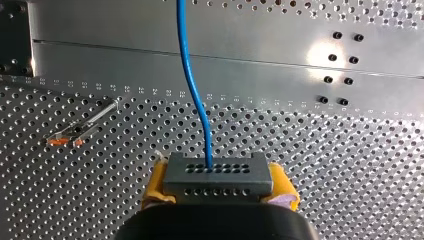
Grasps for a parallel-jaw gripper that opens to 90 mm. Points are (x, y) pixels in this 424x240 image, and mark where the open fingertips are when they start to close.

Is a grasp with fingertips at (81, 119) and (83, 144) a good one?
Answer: Yes

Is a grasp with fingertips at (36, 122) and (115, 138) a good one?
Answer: Yes

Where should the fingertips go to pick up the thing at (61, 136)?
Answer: [[40, 132], [112, 134]]

